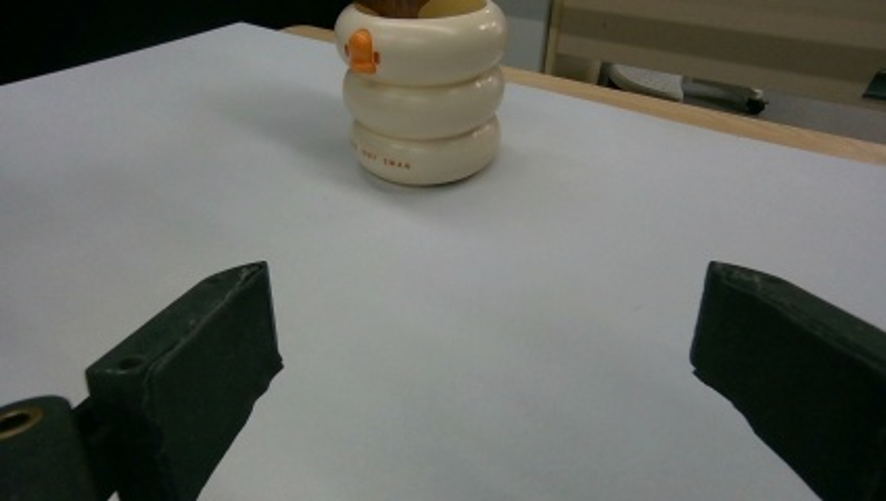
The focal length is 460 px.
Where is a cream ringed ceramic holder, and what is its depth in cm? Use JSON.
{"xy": [423, 88], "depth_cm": 25.3}
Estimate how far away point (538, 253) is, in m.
0.245
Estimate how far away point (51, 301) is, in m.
0.220
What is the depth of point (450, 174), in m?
0.286
